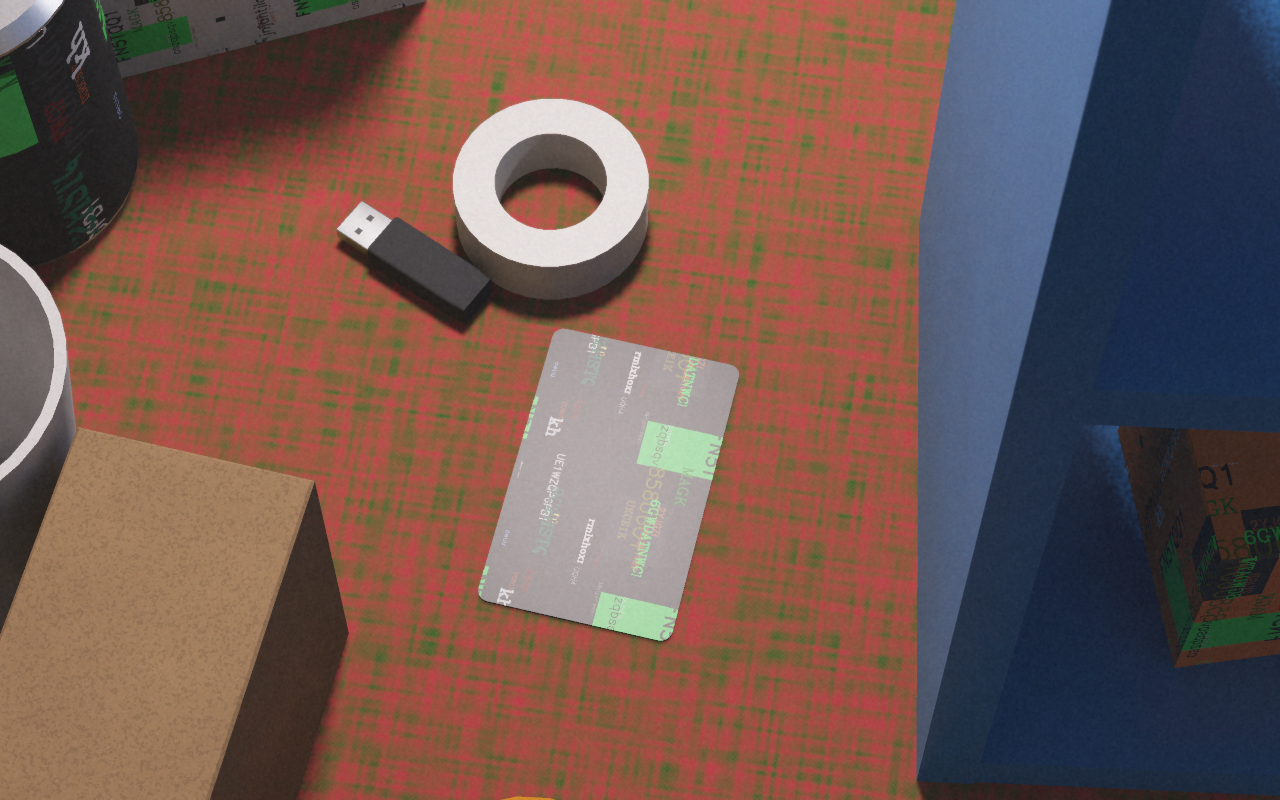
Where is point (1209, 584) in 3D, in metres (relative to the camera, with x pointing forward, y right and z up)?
(0.728, 0.140, -0.045)

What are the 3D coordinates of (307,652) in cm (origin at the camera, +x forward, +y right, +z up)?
(74.8, -8.4, -6.4)

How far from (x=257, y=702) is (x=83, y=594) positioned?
4.8cm

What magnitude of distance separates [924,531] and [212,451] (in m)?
0.198

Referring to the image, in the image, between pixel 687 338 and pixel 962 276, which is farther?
pixel 687 338

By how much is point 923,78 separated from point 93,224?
0.807 ft

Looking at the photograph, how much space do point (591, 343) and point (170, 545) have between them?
17.3cm

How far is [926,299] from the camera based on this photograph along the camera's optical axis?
81.4 centimetres

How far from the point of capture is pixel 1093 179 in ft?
1.664

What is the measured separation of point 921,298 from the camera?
2.732 feet

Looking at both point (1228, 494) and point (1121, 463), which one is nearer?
point (1228, 494)

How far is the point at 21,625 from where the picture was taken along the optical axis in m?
0.694

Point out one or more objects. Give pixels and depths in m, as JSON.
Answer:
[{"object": "plug", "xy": [417, 262], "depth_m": 0.839}]

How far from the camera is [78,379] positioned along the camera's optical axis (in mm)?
832

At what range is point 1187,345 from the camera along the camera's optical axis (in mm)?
582

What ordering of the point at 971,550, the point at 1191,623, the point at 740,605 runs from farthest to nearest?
1. the point at 740,605
2. the point at 1191,623
3. the point at 971,550

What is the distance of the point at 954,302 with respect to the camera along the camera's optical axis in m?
0.723

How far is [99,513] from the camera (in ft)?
2.319
